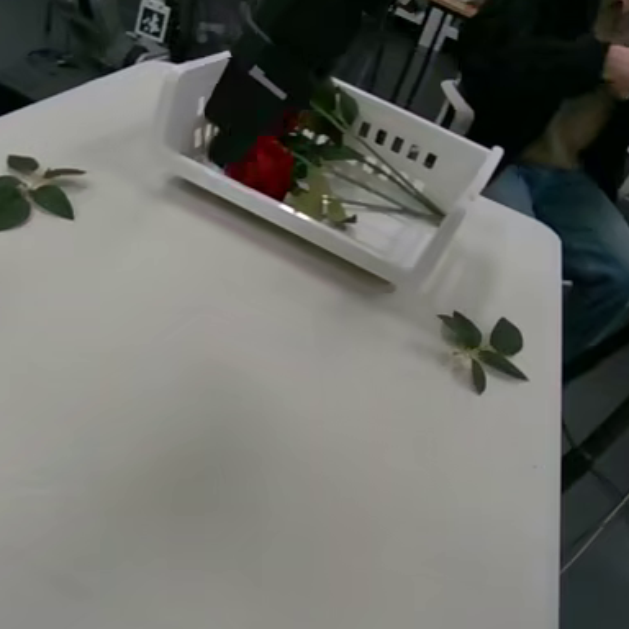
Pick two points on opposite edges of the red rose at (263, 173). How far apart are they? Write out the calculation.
Physical size ≈ 6.4 cm
Edge pixels: (250, 187), (287, 150)
Apparent size = sqrt((287 - 250)^2 + (187 - 150)^2) = 52 px
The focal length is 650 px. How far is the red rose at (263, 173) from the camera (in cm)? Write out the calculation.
Distance from the camera = focal length * physical size / apparent size = 650 * 6.4 / 52 = 80.0 cm
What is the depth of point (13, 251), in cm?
59.8
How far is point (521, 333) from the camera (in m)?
0.75
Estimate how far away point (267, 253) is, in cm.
72.0
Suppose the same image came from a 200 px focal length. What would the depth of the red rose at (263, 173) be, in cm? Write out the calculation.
Distance from the camera = focal length * physical size / apparent size = 200 * 6.4 / 52 = 24.6 cm
